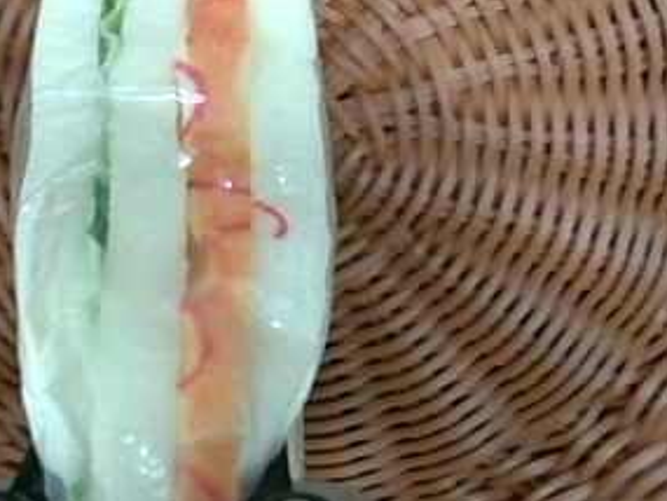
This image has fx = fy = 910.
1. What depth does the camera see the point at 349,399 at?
237 millimeters
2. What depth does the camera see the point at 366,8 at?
210 millimeters
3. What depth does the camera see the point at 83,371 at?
129 millimeters
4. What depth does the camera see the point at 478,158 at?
219 millimeters
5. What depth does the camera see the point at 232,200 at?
138 millimeters
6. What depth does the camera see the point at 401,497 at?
246 millimeters
